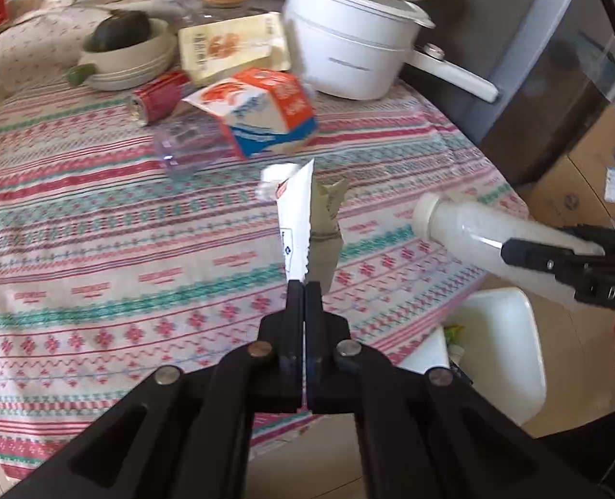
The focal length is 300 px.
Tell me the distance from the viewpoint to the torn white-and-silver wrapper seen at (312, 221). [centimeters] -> 13.8 centimeters
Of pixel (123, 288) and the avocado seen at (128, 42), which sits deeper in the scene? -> the avocado seen at (128, 42)
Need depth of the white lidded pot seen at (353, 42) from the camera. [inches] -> 12.9 inches
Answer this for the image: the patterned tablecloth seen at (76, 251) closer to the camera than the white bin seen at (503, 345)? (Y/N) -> Y
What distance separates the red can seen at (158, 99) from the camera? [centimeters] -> 29.1 centimeters
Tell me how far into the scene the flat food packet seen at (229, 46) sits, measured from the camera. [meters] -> 0.335 meters
